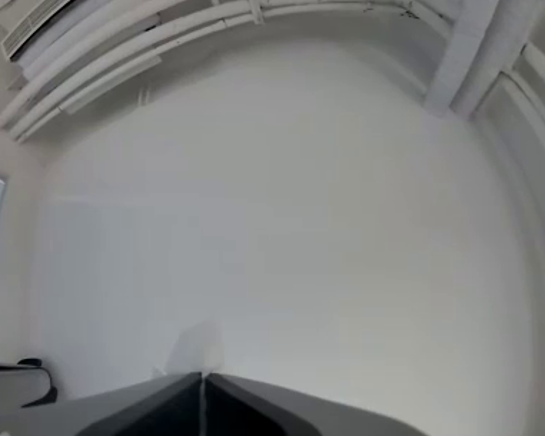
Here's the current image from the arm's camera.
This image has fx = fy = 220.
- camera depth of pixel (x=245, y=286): 74.3 cm
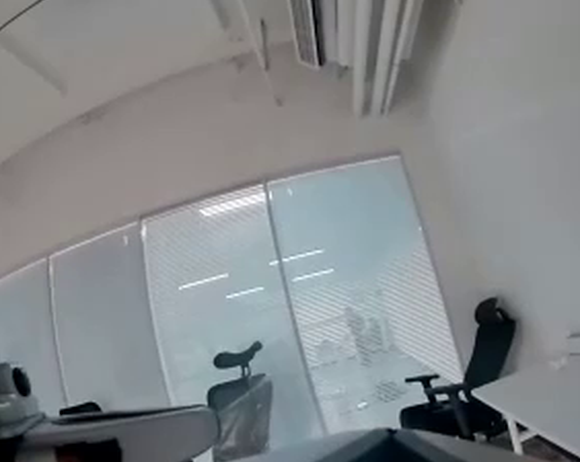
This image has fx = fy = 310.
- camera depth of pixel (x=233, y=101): 264.0 cm
